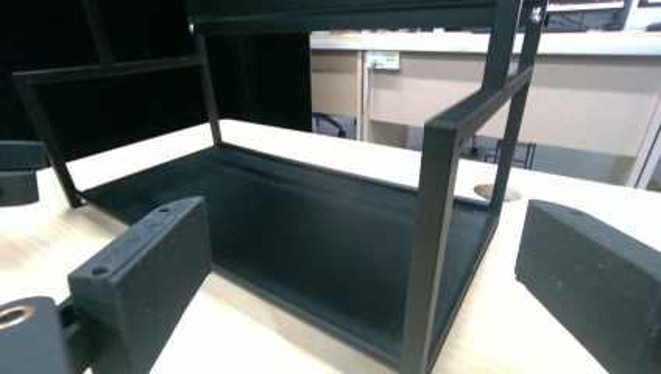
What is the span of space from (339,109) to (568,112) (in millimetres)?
1008

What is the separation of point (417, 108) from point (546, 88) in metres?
0.492

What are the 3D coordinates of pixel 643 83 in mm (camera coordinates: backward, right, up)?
(-1017, 947, 318)

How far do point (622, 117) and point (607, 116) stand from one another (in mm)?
39

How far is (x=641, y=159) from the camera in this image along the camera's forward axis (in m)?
1.086

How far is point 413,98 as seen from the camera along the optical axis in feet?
4.869

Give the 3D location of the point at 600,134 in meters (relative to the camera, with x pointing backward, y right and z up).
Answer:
(-1.123, 0.908, 0.180)

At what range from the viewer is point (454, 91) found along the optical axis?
53.61 inches

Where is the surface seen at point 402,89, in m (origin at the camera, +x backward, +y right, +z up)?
(-1.503, 0.327, 0.440)

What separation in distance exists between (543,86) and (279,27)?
1.184 metres

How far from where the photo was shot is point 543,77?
1158 mm

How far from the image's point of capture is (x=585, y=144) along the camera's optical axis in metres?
1.161

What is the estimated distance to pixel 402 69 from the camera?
1467 mm

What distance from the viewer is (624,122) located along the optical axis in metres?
1.076

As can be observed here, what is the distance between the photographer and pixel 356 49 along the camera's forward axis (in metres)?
1.569

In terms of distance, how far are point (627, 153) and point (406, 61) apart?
0.850m

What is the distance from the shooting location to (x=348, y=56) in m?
1.620

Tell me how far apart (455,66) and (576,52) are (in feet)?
1.268
